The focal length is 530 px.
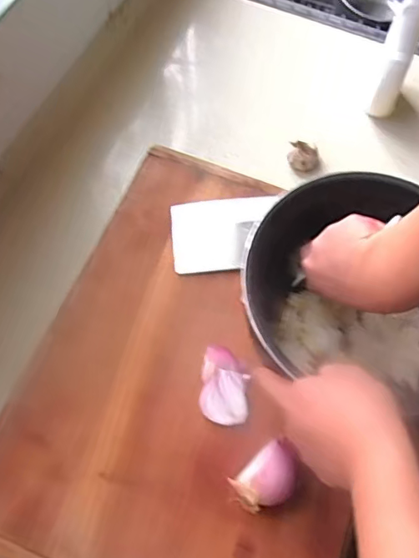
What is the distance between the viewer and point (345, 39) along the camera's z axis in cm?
82.7

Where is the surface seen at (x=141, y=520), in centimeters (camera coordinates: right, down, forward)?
(-6.4, 23.1, 53.1)

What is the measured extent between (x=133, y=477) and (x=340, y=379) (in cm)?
25.4

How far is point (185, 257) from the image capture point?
2.104ft

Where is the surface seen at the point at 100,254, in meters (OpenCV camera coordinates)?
(-0.131, -0.031, 0.650)

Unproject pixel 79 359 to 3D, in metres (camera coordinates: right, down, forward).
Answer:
(-0.142, 0.087, 0.600)

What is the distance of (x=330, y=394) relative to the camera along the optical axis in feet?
1.30

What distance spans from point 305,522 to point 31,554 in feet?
0.86

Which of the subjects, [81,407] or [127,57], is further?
[127,57]

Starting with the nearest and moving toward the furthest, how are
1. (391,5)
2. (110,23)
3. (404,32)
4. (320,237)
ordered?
(320,237), (404,32), (110,23), (391,5)

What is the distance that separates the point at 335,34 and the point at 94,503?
75.2 centimetres

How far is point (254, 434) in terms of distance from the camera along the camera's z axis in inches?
22.10

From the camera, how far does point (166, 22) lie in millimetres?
823

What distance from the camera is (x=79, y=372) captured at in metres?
0.59

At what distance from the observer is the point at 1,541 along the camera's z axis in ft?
1.73

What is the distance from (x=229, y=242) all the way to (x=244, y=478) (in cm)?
26.8

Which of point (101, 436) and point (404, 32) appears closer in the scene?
point (101, 436)

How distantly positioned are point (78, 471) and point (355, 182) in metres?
0.40

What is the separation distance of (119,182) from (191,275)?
7.83 inches

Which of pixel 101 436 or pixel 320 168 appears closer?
pixel 101 436

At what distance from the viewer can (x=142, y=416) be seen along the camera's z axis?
0.58 meters

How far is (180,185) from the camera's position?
2.230 ft

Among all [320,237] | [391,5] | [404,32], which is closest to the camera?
[320,237]
